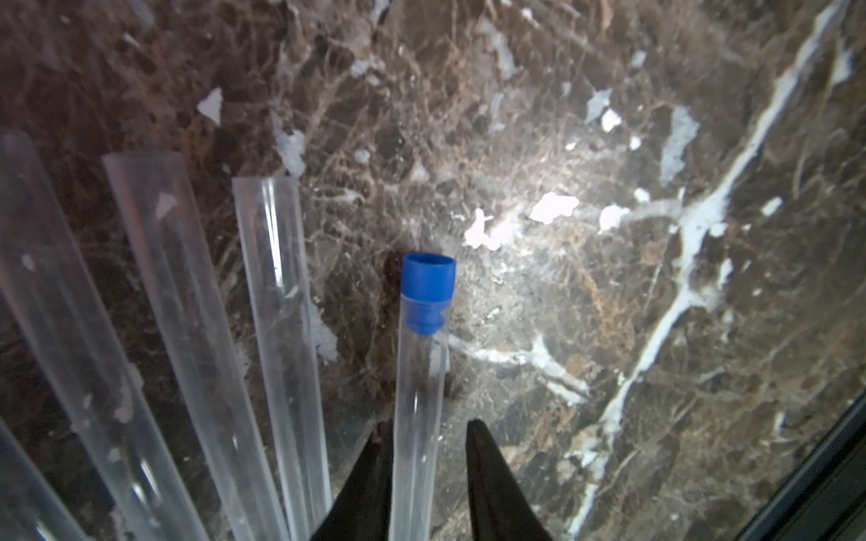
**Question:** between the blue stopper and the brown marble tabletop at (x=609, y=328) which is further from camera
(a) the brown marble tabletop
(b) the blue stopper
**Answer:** (a) the brown marble tabletop

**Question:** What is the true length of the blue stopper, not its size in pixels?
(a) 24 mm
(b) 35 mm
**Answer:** (a) 24 mm

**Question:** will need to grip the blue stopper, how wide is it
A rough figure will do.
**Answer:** 15 mm

